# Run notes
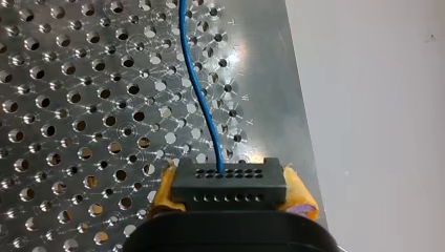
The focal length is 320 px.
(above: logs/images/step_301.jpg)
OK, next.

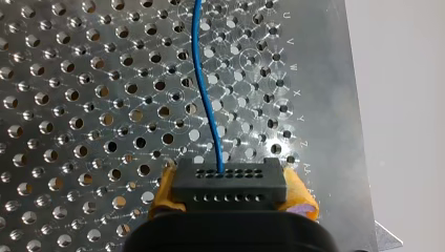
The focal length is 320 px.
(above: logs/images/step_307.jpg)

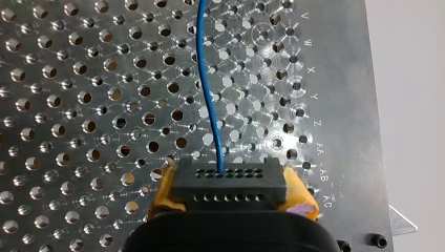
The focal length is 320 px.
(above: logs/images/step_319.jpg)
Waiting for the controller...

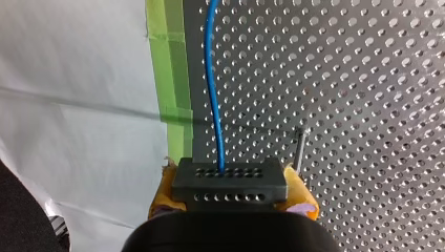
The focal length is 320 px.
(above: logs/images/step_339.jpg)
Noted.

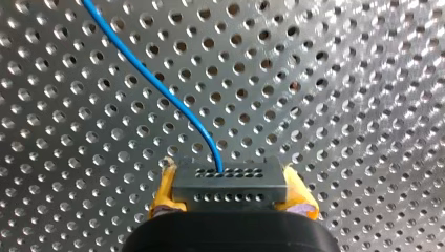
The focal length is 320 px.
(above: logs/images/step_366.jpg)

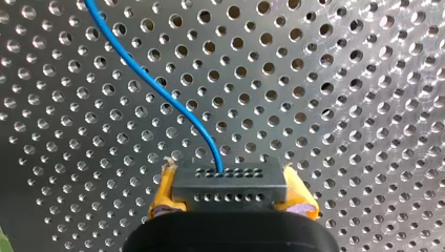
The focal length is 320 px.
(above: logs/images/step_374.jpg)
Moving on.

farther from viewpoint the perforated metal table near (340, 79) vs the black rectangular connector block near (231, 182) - The perforated metal table
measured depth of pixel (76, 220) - 0.286 m
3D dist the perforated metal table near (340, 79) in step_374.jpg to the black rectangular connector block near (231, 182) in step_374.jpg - 0.147 m
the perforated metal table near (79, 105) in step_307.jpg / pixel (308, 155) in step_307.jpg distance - 0.173 m
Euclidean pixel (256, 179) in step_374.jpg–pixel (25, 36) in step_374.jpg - 0.206 m
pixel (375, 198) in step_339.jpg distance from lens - 0.420 m
